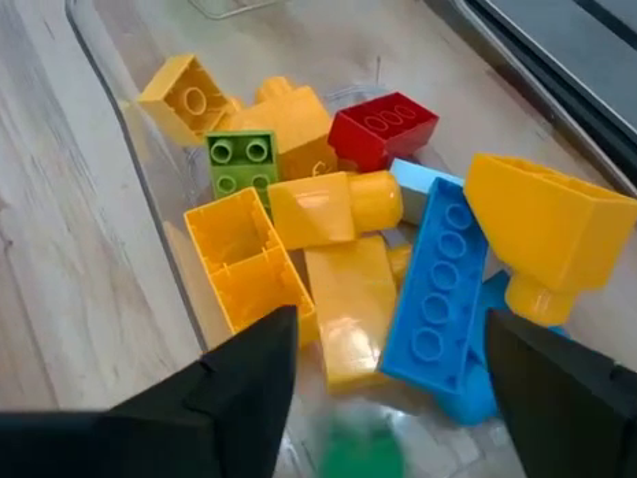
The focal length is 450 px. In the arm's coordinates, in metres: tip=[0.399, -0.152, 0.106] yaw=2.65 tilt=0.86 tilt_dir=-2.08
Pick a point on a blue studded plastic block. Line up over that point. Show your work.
Blue studded plastic block: pixel (428, 340)
Going straight down, the gripper lands at: (366, 405)
Gap right in the image: about 0.022 m
Gap up in the image: about 0.018 m
Image right, in the arm's axes = (cos(yaw), sin(yaw)) = (cos(2.65), sin(2.65)) = (-0.882, 0.472)
Image up, in the arm's axes = (-sin(yaw), cos(yaw)) = (-0.472, -0.882)
Move = gap right * image right + gap up * image up = 0.022 * (-0.882, 0.472) + 0.018 * (-0.472, -0.882) = (-0.028, -0.005) m
Target = tip + move = (0.399, -0.152) + (-0.028, -0.005) = (0.371, -0.157) m
Distance to move = sqrt((-0.028)^2 + (-0.005)^2) = 0.028 m
Lined up already (within 0.02 m)? 0.028 >= 0.02, so no
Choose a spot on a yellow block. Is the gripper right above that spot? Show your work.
Yellow block: pixel (348, 266)
Going straight down, the gripper lands at: (366, 405)
Gap right in the image: about -0.010 m
Gap up in the image: about 0.055 m
Image right, in the arm's axes = (cos(yaw), sin(yaw)) = (cos(2.65), sin(2.65)) = (-0.882, 0.472)
Image up, in the arm's axes = (-sin(yaw), cos(yaw)) = (-0.472, -0.882)
Move = gap right * image right + gap up * image up = -0.010 * (-0.882, 0.472) + 0.055 * (-0.472, -0.882) = (-0.017, -0.053) m
Target = tip + move = (0.399, -0.152) + (-0.017, -0.053) = (0.382, -0.205) m
Distance to move = sqrt((-0.017)^2 + (-0.053)^2) = 0.056 m
Lined up (within 0.02 m)? 0.056 >= 0.02, so no
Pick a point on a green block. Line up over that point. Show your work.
Green block: pixel (236, 177)
Going straight down, the gripper lands at: (366, 405)
Gap right in the image: about -0.065 m
Gap up in the image: about 0.096 m
Image right, in the arm's axes = (cos(yaw), sin(yaw)) = (cos(2.65), sin(2.65)) = (-0.882, 0.472)
Image up, in the arm's axes = (-sin(yaw), cos(yaw)) = (-0.472, -0.882)
Move = gap right * image right + gap up * image up = -0.065 * (-0.882, 0.472) + 0.096 * (-0.472, -0.882) = (0.012, -0.115) m
Target = tip + move = (0.399, -0.152) + (0.012, -0.115) = (0.411, -0.267) m
Distance to move = sqrt(0.012^2 + (-0.115)^2) = 0.116 m
Lined up already (within 0.02 m)? 0.116 >= 0.02, so no
